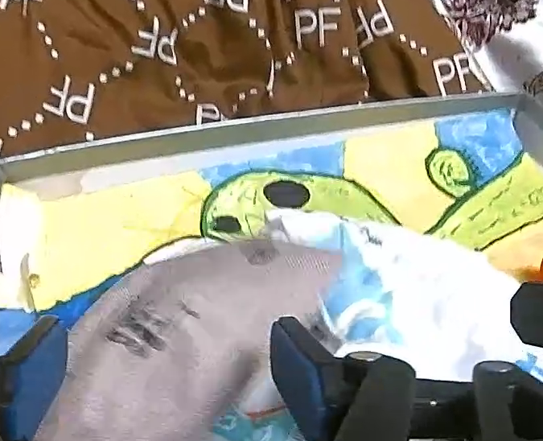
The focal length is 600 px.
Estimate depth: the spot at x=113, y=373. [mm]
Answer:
Approximately 178 mm.
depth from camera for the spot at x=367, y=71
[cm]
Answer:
Looks like 42.8 cm.
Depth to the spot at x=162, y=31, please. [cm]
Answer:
Its depth is about 38.1 cm.
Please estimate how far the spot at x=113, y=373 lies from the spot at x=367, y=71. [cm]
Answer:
~31.7 cm
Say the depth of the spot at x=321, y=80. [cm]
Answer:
The depth is 42.0 cm.
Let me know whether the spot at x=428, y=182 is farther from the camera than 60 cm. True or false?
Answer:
false
